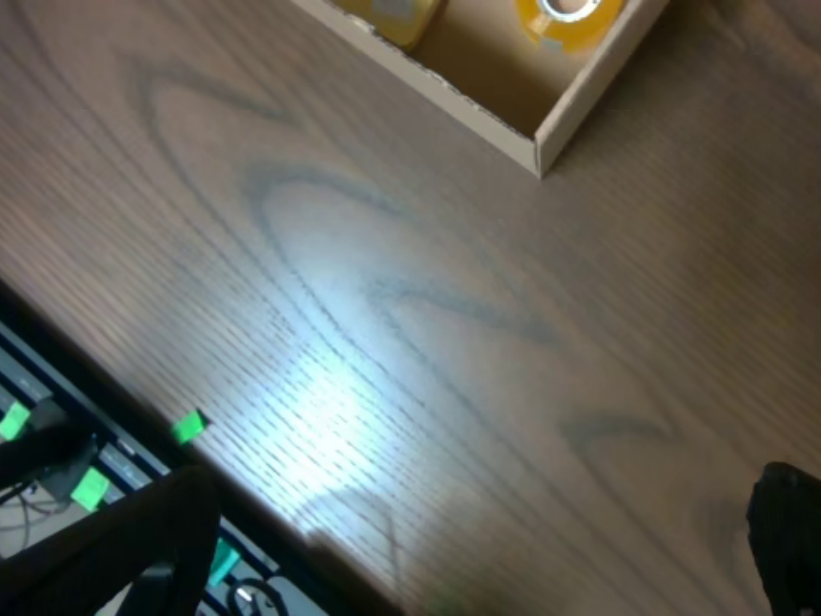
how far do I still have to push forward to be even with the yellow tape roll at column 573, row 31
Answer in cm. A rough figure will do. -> 24
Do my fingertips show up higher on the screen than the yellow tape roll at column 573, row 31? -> no
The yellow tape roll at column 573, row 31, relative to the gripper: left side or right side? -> right
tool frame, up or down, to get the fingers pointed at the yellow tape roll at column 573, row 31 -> up
